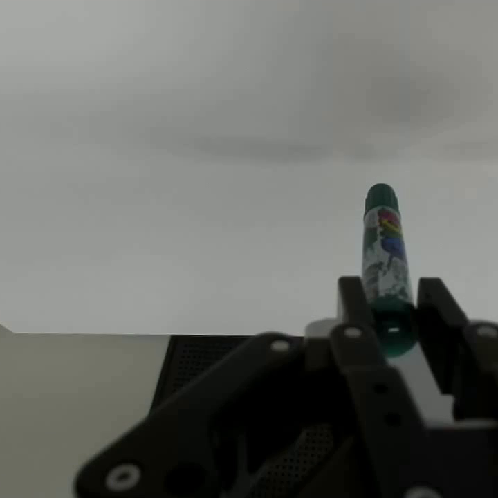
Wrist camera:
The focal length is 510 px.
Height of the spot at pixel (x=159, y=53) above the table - 0.000 m
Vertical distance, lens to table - 0.222 m
